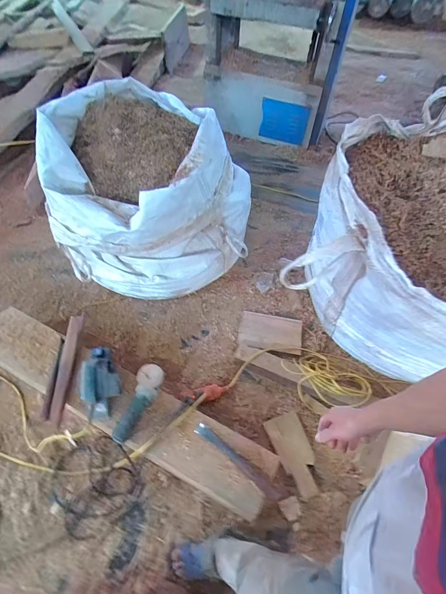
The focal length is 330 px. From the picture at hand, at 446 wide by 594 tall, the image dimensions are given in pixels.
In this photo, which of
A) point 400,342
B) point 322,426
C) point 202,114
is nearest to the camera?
point 322,426

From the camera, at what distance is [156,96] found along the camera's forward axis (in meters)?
1.859

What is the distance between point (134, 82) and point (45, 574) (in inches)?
86.25

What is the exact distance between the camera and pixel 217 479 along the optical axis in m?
1.121

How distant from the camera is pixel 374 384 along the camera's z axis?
1519mm

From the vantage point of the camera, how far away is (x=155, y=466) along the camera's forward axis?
1280mm

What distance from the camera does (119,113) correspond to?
159.1 cm

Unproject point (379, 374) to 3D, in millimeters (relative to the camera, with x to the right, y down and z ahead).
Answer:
(744, 368, 1576)

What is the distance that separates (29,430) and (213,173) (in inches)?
54.59

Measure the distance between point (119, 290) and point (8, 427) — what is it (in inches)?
29.78

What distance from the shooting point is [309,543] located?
3.840 ft

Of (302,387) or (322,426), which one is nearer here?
(322,426)

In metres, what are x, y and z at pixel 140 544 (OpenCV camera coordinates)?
(-0.289, 0.863, 1.151)

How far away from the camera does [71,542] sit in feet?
3.725

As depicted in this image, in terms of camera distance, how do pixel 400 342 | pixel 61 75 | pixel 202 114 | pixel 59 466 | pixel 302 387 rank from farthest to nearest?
pixel 61 75 → pixel 202 114 → pixel 302 387 → pixel 59 466 → pixel 400 342

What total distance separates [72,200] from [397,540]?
139.9cm

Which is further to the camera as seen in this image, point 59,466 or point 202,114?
point 202,114

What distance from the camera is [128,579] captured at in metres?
1.085

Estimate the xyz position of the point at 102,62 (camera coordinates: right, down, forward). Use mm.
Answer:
(-811, -1580, 2222)

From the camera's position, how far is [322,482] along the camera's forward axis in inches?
50.49

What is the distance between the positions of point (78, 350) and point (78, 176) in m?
0.728

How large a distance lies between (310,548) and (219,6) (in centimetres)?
261.2
